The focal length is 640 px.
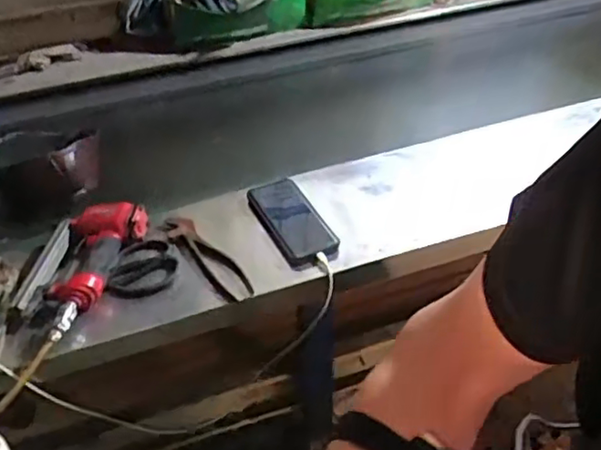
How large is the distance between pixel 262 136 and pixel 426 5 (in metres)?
0.523

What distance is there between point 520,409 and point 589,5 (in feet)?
4.184

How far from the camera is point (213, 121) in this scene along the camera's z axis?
4.349 ft

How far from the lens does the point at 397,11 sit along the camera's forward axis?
151.4 cm

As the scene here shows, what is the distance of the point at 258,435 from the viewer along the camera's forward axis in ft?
5.102

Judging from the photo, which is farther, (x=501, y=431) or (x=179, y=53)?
(x=179, y=53)

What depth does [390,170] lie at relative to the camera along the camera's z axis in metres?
1.106

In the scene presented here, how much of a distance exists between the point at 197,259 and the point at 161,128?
39.4 centimetres

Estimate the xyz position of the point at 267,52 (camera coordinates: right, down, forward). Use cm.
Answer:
(-7.6, -40.0, 147.8)

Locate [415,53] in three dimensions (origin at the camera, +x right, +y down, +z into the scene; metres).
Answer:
(0.259, -0.387, 1.443)

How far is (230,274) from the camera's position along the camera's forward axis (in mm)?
960

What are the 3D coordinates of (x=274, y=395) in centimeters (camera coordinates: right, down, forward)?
(-6.1, 40.8, 152.5)

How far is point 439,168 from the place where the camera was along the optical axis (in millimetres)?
1106

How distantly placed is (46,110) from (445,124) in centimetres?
86.9

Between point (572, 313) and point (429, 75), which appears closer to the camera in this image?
point (572, 313)

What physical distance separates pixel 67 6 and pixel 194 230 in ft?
1.226

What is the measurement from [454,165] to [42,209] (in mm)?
714

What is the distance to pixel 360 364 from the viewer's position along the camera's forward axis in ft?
5.028

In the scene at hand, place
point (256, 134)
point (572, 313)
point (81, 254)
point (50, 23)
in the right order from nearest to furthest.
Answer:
1. point (572, 313)
2. point (50, 23)
3. point (81, 254)
4. point (256, 134)

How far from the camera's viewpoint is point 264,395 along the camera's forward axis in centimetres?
151.3

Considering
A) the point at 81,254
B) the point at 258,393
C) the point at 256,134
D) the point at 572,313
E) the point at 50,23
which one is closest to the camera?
the point at 572,313

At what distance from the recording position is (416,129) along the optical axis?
1.449 m
